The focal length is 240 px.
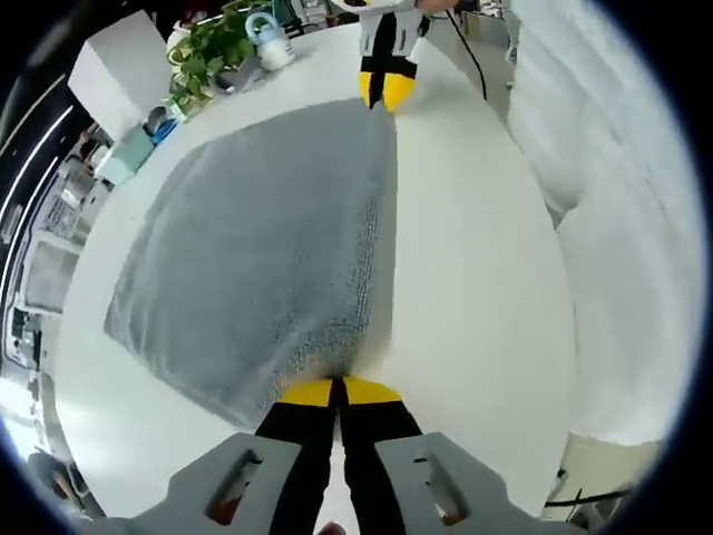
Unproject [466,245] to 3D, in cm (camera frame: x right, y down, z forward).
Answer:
(7.7, -1.6, 13.8)

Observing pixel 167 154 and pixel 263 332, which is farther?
pixel 167 154

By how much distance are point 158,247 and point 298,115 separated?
24.6 centimetres

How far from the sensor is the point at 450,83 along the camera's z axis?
239mm

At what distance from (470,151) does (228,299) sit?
23.7 cm

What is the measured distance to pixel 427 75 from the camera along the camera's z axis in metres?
0.262

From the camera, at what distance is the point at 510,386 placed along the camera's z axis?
9.6 centimetres

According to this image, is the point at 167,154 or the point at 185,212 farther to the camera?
the point at 167,154

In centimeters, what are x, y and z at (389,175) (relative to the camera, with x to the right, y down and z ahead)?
(3.4, -7.6, 17.6)

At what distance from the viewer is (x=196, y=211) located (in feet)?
0.720

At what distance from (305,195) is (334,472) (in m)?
0.196

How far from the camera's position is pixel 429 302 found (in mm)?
129

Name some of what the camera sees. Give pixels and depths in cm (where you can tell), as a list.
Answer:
- potted plant [212,49]
- white table [479,278]: 12.7 cm
- white box [120,70]
- grey towel [256,246]: 17.2 cm

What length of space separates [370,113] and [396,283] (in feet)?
0.671

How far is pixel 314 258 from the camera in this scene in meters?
0.155

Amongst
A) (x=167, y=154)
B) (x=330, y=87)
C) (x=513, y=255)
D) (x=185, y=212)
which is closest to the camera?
(x=513, y=255)

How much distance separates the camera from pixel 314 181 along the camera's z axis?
189 mm

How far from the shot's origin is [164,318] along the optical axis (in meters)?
0.168
